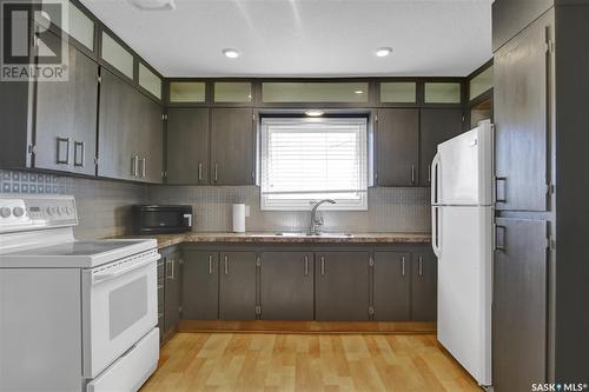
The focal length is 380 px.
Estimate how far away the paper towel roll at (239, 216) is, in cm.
387.3
